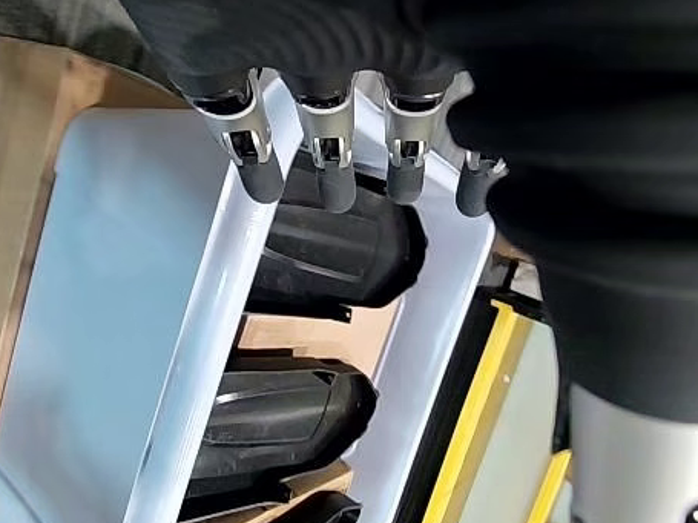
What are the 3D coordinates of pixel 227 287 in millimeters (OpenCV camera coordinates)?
(-62, 14, 246)

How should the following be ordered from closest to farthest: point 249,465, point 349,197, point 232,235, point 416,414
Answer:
point 349,197 < point 232,235 < point 249,465 < point 416,414

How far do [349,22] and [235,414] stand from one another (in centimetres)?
37.3

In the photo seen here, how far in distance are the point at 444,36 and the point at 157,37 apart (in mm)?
59

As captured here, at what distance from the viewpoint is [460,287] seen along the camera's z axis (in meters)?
0.551

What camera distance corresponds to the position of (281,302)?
0.395m

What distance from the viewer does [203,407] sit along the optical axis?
0.821ft

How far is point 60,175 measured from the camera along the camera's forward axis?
16.55 inches

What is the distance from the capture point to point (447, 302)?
0.554 meters

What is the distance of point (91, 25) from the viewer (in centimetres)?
59.7

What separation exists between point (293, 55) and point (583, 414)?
0.257 ft

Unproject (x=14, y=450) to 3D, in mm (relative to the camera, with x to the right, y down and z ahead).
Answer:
(-287, 163, 409)

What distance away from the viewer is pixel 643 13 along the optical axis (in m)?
0.045

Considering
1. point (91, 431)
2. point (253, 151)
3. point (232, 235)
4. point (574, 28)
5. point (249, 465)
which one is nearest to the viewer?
point (574, 28)

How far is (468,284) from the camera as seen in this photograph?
550mm

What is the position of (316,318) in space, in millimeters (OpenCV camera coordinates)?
(-28, 50, 418)

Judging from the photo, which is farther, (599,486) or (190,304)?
(190,304)

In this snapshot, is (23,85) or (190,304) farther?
(23,85)

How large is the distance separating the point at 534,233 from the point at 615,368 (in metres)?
0.020

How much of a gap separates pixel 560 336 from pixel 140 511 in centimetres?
26.1

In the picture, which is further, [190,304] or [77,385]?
[77,385]

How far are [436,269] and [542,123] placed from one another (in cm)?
51.0

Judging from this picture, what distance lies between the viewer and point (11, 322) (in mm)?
431
